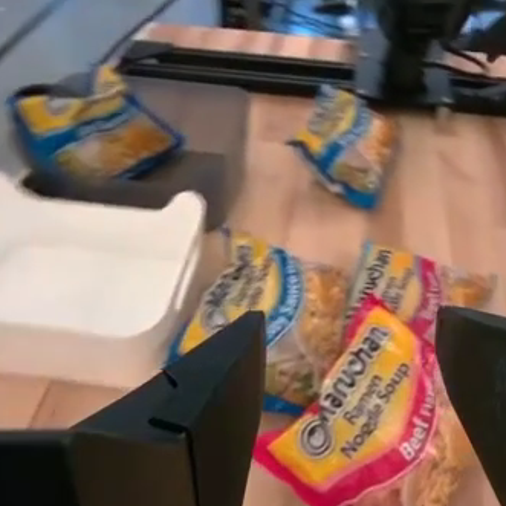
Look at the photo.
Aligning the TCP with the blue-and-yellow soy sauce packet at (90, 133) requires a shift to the left.
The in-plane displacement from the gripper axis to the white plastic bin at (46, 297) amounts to 22.2 cm to the left and 12.1 cm down.
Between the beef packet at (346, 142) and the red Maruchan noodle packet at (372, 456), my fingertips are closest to the red Maruchan noodle packet.
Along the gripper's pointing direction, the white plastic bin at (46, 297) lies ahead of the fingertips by 26.8 cm.
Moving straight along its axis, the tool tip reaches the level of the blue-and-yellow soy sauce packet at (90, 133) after 38.2 cm.
